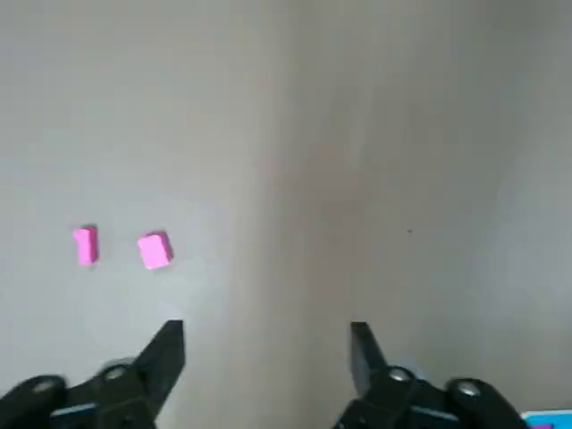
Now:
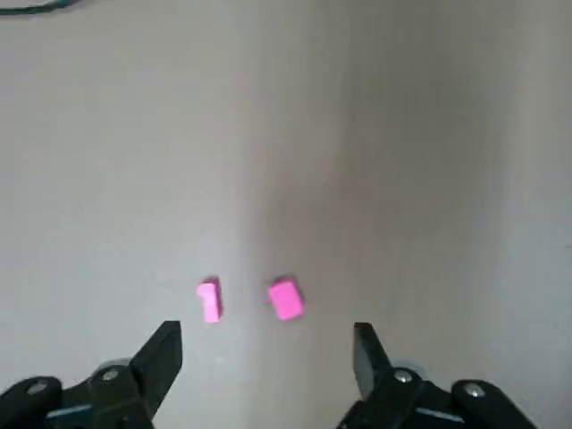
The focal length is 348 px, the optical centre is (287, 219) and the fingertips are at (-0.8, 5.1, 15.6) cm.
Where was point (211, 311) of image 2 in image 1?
[85, 255]
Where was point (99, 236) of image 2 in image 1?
out of view
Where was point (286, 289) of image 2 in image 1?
[153, 241]
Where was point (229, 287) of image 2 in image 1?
[104, 234]
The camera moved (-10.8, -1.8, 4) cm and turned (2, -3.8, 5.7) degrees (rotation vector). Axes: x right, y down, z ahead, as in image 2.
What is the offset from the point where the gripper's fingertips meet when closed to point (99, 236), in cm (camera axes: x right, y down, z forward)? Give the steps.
Match in image 1: out of view, so can't triangulate
Depth by eye ≈ 32.4 cm
Right of the camera ≈ -17.7 cm
Down from the camera ≈ 1.6 cm
From the fingertips = (right, down, depth) - fingertips = (-17.7, 1.6, 32.4) - (-0.8, 5.1, 15.6) = (-16.9, -3.5, 16.8) cm
Between the fingers? no
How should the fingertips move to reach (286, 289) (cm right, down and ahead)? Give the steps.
Match in image 1: (153, 241)
Lens distortion: small
With the camera's turn undone = (153, 241) rotated by (-2, 3.8, -5.7) degrees = (182, 264)
Disparity in x = 182 - 286 = -104 px
Pixels from centre = 182 - 287 = -105 px
Depth = (focal length × move right - pixels from centre × move ahead) / disparity = (348 × (-10.8) - (-105) × 4) / (-104) = (-3758.4 - (-420)) / (-104) = -3338.4 / (-104) = 32.1 cm
Right of the camera = (x - centre x) × depth / focal length = (286 - 287) × 32.1 / 348 = -0.1 cm
Down from the camera = (y - centre y) × depth / focal length = (289 - 219) × 32.1 / 348 = 6.5 cm
From the fingertips = (right, down, depth) - fingertips = (-0.1, 6.5, 32.1) - (-0.8, 5.1, 15.6) = (0.7, 1.4, 16.5) cm
Between the fingers? no
